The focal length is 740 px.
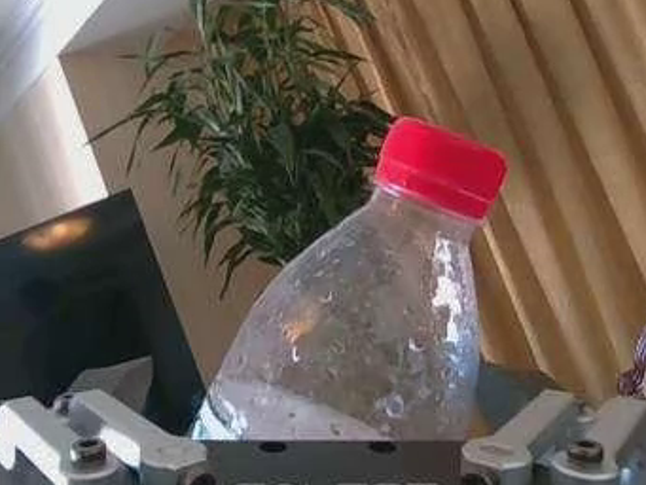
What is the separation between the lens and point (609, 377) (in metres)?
2.459

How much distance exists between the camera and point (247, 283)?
3.040 m

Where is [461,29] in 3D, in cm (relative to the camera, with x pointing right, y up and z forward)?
(46.5, 72.0, 249.9)

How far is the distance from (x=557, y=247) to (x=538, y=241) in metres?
0.064

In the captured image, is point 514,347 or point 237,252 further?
point 514,347

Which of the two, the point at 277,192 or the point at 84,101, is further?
the point at 84,101

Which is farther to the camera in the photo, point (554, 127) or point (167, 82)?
point (167, 82)

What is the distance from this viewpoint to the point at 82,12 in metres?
2.561

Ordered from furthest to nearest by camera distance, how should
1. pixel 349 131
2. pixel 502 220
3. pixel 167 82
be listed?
pixel 167 82
pixel 502 220
pixel 349 131

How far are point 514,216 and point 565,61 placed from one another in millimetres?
537

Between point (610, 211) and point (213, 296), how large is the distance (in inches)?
57.90

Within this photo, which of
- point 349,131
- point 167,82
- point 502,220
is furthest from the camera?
point 167,82

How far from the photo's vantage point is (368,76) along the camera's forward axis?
9.125 ft

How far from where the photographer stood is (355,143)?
2.250 metres

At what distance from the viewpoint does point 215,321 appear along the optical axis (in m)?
2.919

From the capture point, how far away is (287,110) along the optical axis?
2077 millimetres

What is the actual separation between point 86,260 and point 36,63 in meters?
0.954

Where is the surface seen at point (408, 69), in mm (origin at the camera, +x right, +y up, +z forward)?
(305, 626, 2669)

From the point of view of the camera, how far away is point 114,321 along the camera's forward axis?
2433 mm

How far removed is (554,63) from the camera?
232.8cm

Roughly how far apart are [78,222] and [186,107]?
0.549m

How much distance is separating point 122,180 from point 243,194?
0.862 metres

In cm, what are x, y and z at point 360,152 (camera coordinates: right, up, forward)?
(11.4, 27.6, 226.4)
